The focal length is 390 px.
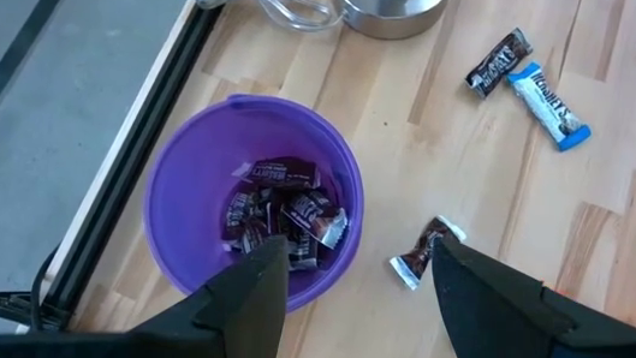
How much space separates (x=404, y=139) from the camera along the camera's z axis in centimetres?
38.2

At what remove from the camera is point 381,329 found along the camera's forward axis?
342mm

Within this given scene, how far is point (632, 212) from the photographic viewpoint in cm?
35.4

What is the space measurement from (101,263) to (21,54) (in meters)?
1.462

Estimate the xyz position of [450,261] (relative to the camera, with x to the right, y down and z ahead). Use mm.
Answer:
(31, 19, 91)

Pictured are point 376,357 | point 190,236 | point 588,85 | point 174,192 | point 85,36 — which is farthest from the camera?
point 85,36

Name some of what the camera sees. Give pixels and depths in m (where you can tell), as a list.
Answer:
- dark bar (423, 251)
- purple basket (253, 206): 0.350 m

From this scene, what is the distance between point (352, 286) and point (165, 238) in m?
0.170

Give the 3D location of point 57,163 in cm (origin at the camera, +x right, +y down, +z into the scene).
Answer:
(-86.7, -5.0, 130.3)

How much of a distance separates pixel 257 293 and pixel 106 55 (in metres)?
1.575

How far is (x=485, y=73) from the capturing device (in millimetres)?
379

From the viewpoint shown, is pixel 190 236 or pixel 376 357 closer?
pixel 190 236

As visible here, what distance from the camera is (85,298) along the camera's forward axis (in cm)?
36.2

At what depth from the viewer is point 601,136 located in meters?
0.372

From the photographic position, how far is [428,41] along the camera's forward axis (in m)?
0.406

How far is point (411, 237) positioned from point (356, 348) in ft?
0.365

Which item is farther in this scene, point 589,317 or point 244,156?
point 244,156

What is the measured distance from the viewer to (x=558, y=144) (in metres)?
0.365
